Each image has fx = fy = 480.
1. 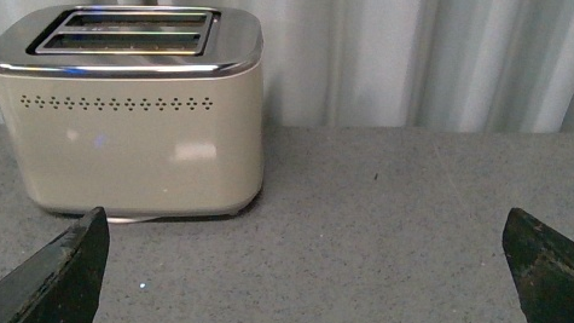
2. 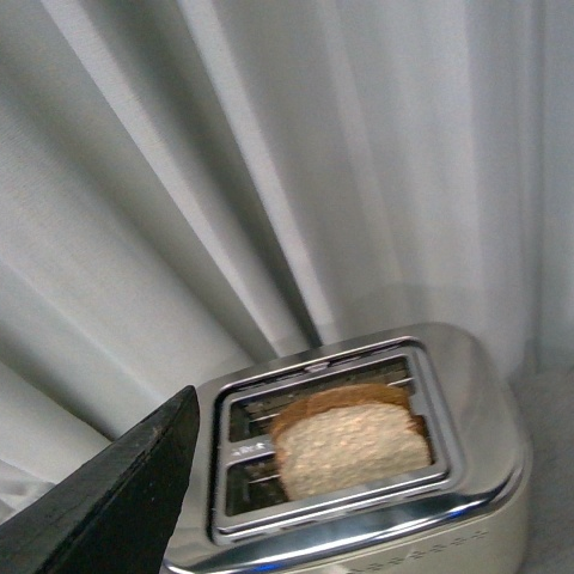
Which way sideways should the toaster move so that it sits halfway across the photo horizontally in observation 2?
Left.
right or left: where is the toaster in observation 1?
Left.
